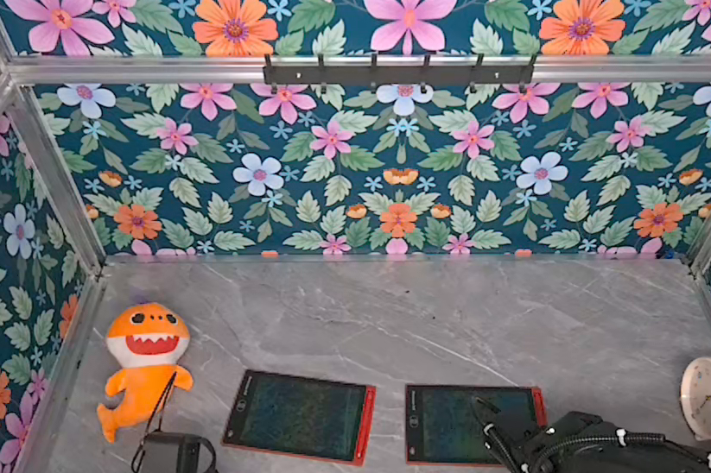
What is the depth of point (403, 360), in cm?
108.8
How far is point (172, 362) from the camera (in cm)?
102.2
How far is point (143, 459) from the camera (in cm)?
68.1
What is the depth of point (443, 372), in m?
1.073
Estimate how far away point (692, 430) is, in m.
0.988
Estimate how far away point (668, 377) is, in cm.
106.2
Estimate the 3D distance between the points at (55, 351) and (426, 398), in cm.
67.4
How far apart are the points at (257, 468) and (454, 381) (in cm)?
35.0
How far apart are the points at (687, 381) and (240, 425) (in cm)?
71.3
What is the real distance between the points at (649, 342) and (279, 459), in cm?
66.7
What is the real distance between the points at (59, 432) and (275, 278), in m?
0.454
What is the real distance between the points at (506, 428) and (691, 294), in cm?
63.2
